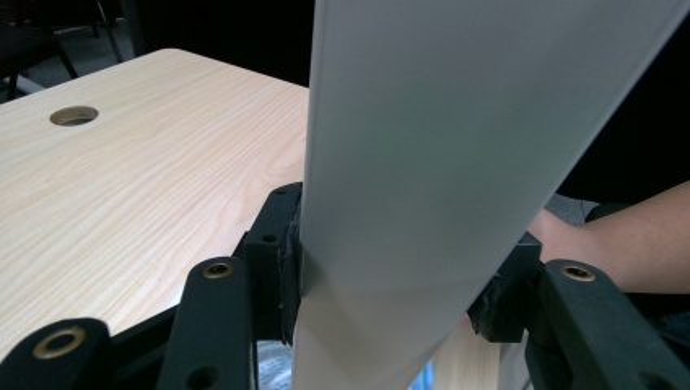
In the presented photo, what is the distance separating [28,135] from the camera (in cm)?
38.3

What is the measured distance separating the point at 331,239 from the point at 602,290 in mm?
53

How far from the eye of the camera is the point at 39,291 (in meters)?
0.25

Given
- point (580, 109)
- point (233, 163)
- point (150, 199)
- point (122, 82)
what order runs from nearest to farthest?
1. point (580, 109)
2. point (150, 199)
3. point (233, 163)
4. point (122, 82)

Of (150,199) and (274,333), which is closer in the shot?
(274,333)

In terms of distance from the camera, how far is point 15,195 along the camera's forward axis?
1.039 ft

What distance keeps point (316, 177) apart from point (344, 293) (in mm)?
34

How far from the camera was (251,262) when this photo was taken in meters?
0.08

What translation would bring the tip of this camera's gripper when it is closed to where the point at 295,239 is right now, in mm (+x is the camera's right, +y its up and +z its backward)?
(-21, -3, 29)

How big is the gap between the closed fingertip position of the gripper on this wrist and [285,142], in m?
0.34

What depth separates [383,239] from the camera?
0.07 meters

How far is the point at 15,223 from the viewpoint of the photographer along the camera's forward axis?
0.29 metres

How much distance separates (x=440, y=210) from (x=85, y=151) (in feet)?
1.41

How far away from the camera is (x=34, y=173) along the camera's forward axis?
342 millimetres

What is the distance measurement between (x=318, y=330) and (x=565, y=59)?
0.08 meters

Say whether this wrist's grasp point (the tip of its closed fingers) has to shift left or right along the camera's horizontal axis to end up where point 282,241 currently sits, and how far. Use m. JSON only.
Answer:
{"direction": "left", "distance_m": 0.023}

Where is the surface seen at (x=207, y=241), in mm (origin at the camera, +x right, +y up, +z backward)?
(-119, -40, -307)

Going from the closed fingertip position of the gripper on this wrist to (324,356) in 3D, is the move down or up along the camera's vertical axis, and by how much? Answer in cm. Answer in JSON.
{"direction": "down", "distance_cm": 4.2}

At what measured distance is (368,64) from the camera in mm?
52

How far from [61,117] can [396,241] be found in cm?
50.5

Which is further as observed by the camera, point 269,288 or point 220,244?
point 220,244

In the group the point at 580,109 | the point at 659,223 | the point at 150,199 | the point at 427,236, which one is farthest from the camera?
the point at 150,199

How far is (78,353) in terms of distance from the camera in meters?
0.05

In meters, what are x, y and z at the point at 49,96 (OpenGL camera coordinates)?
(-0.378, 0.127, -0.449)

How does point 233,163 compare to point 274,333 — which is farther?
point 233,163

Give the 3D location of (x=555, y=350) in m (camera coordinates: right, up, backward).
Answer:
(0.041, -0.030, -0.068)

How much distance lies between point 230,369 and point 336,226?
0.03 metres
